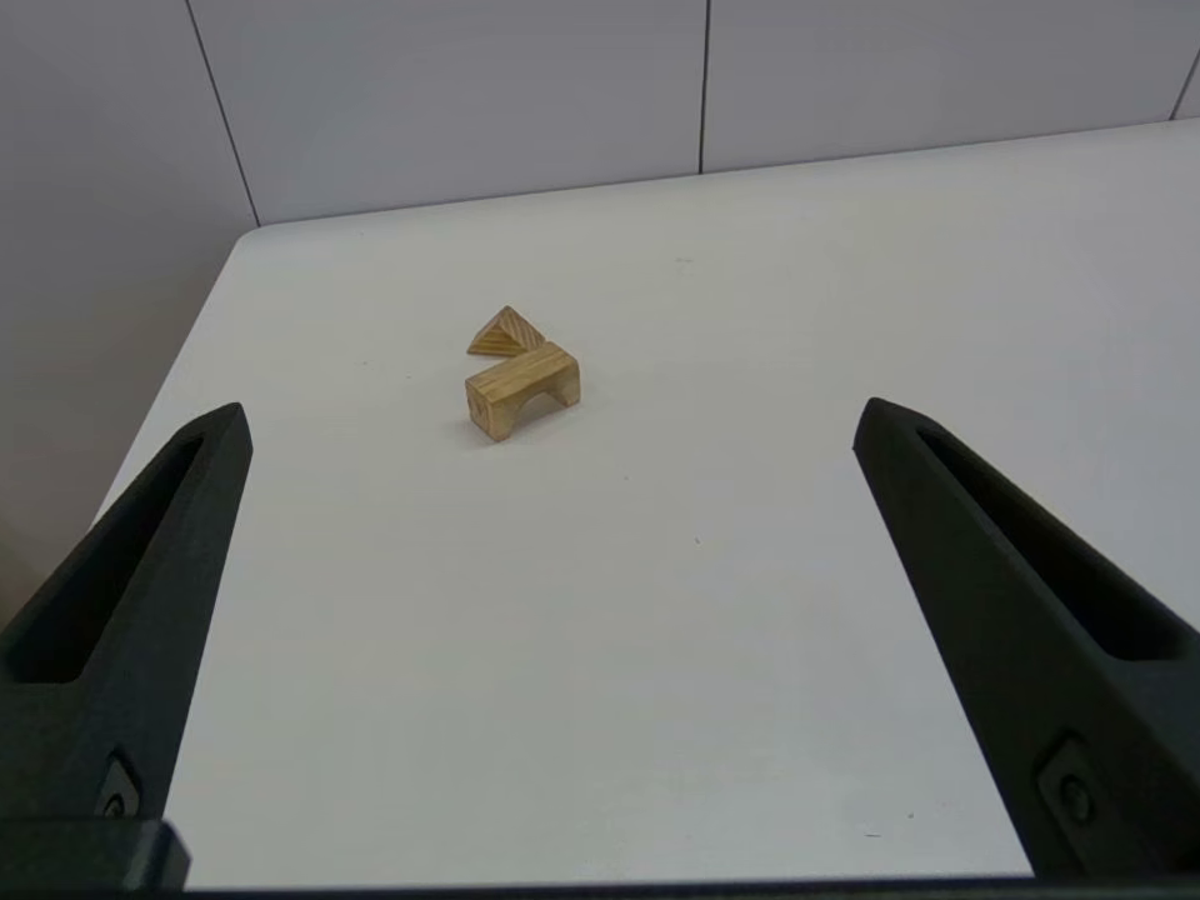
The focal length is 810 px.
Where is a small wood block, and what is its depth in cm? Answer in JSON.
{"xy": [535, 373], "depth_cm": 45.0}
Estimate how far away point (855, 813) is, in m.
0.282
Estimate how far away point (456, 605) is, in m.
0.372
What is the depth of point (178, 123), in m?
0.676
